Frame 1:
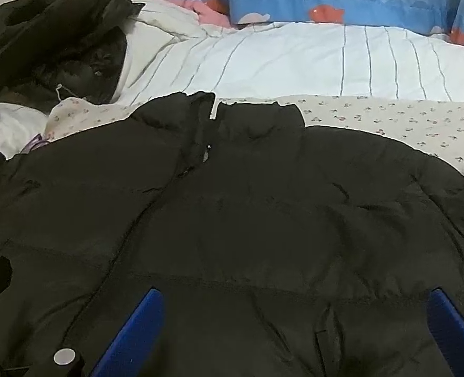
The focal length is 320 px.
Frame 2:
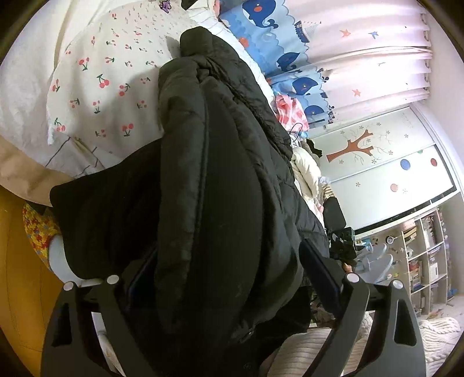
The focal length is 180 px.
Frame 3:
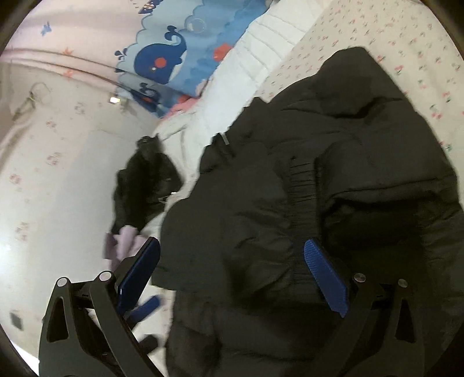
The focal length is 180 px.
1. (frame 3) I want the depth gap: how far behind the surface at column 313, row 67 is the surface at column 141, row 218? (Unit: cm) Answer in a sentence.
That's about 45.2 centimeters.
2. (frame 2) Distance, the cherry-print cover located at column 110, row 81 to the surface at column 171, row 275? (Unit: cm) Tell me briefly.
roughly 18.5 centimeters
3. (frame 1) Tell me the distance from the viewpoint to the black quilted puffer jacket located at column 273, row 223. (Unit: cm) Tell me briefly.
Roughly 25.1 centimeters.
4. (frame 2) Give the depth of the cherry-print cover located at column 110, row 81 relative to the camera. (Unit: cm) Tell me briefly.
Somewhere near 12.2 centimeters.
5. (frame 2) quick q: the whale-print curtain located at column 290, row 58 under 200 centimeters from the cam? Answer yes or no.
Yes
